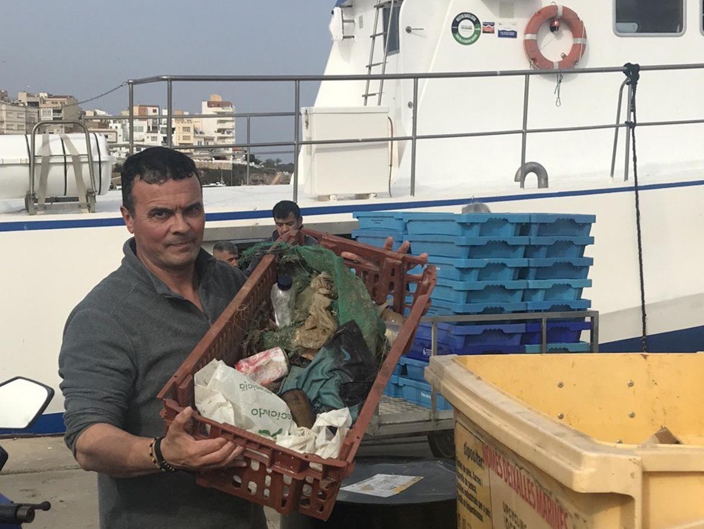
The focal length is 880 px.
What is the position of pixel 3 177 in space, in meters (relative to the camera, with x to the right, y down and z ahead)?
(-2.43, -0.61, 6.13)

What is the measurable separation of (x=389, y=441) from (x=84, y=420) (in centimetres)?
467

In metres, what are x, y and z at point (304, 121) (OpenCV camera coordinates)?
(-0.38, -1.13, 6.95)

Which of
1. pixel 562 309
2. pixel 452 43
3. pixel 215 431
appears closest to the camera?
pixel 215 431

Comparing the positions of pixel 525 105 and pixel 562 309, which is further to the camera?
pixel 525 105

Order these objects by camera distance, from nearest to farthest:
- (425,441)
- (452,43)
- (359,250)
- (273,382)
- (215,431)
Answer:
(215,431) < (273,382) < (359,250) < (425,441) < (452,43)

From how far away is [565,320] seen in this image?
5.58m

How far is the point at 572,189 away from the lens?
284 inches

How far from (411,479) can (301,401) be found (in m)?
1.22

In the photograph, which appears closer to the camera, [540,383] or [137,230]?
[137,230]

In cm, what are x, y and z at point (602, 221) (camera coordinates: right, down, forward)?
(205, -36, 721)

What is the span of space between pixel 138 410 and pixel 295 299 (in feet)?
2.30

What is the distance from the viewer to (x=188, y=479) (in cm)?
236

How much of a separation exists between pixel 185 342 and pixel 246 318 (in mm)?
275

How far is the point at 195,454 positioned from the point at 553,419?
0.93 meters

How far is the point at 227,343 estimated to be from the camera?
8.11 ft

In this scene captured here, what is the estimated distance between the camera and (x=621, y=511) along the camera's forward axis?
78.1 inches

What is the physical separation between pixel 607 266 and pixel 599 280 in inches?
5.2

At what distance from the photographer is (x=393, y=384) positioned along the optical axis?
5523 millimetres

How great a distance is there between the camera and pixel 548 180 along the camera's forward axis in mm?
7719

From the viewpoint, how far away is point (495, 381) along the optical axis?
3195 mm

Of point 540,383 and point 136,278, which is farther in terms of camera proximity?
point 540,383

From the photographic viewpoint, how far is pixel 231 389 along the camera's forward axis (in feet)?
7.20
